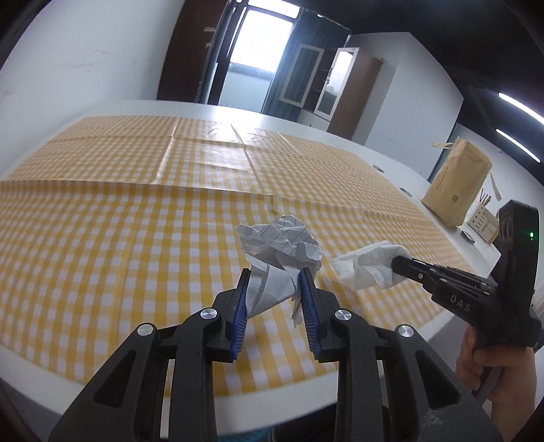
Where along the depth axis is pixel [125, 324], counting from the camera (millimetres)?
about 127 mm
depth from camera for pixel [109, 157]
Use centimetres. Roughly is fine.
about 31 cm
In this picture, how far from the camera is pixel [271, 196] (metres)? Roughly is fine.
about 0.34 m
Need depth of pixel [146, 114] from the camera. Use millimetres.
about 591 mm
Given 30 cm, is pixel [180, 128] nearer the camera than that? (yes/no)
no
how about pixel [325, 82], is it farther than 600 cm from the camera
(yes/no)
no
